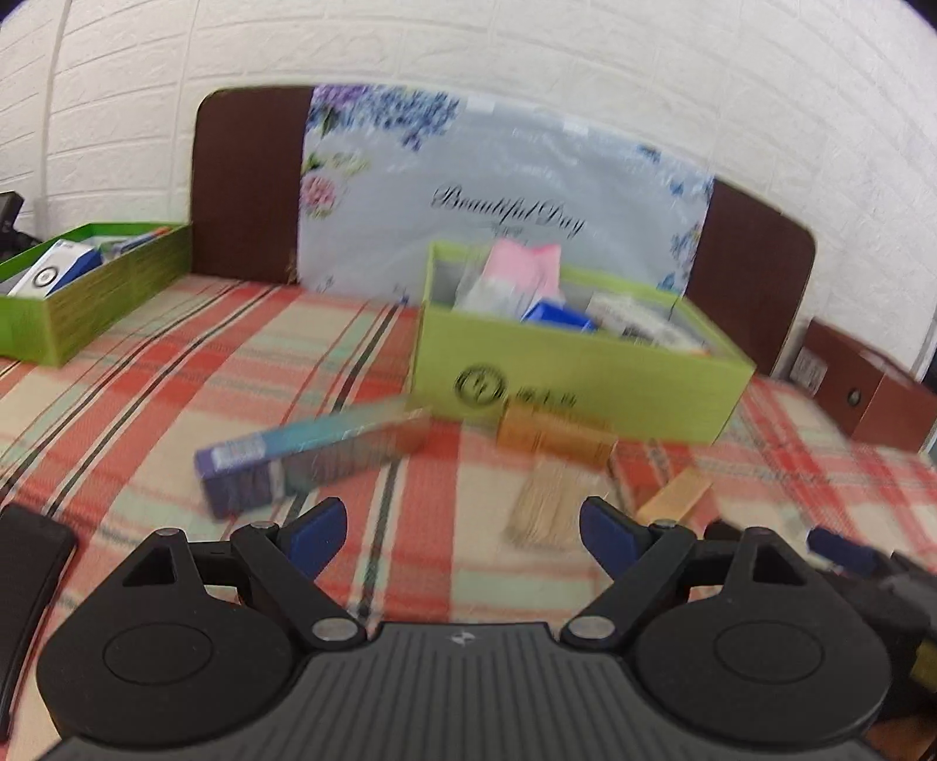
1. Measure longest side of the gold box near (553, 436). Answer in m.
That's around 0.08 m.
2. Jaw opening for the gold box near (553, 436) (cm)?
Maybe 3 cm.
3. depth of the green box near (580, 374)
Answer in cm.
That's 30 cm.
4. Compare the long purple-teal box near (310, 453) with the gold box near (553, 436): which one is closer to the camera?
The long purple-teal box is closer.
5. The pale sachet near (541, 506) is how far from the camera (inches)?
It's roughly 10 in from the lens.
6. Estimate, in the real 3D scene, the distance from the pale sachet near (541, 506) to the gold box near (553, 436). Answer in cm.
Roughly 5 cm in a straight line.
